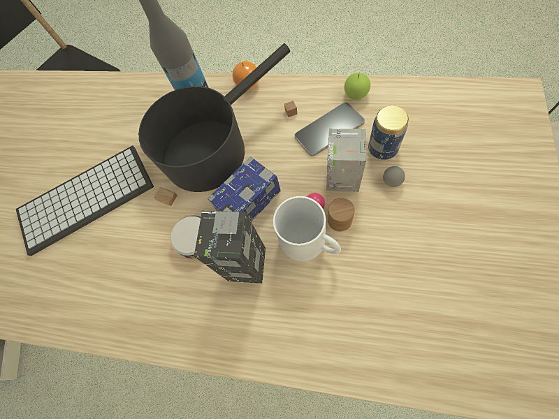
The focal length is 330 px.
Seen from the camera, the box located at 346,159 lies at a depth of 58cm.
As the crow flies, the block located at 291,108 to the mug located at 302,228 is 29cm.
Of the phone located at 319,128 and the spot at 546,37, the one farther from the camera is the spot at 546,37.
